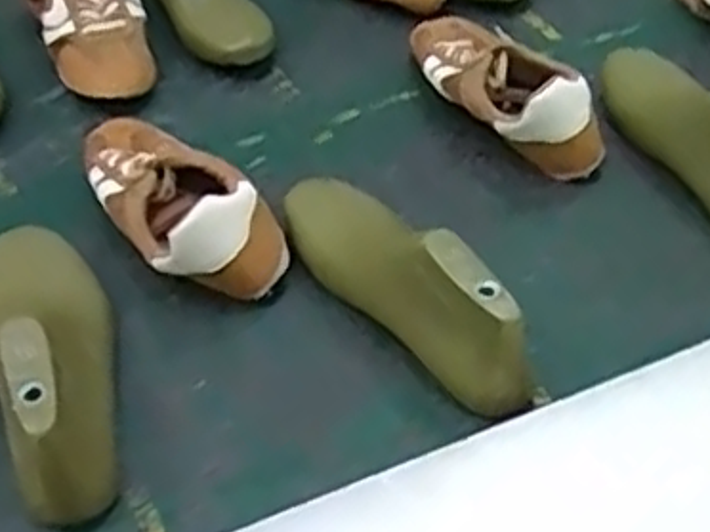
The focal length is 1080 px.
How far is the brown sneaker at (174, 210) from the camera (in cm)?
86.9
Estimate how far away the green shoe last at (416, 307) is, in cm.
76.7
